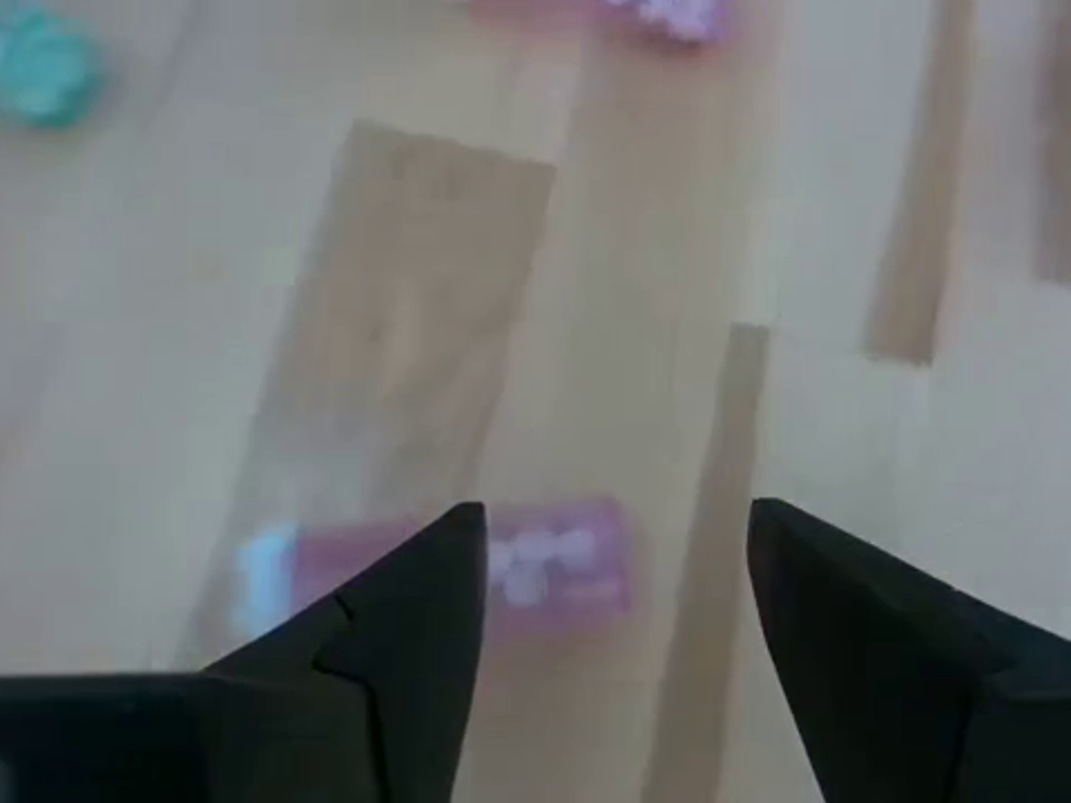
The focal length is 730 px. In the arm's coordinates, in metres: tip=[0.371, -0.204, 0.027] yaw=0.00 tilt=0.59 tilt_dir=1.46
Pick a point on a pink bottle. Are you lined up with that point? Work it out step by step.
Pink bottle: at (574, 567)
Where the gripper would land: (592, 546)
Offset right in the picture ≈ -0.004 m
Offset up in the picture ≈ -0.005 m
Picture right, in the arm's axes = (cos(yaw), sin(yaw)) = (cos(0.00), sin(0.00)) = (1.000, 0.000)
Picture up, in the arm's axes = (-sin(yaw), cos(yaw)) = (0.000, 1.000)
Move = offset right × picture right + offset up × picture up = -0.004 × (1.000, 0.000) + (-0.005) × (0.000, 1.000) = (-0.004, -0.005) m
Target = tip + move = (0.371, -0.204) + (-0.004, -0.005) = (0.367, -0.209) m
Distance to move = √((-0.004)² + (-0.005)²) = 0.006 m
Lined up (within 0.02 m)? 0.006 < 0.02, so yes
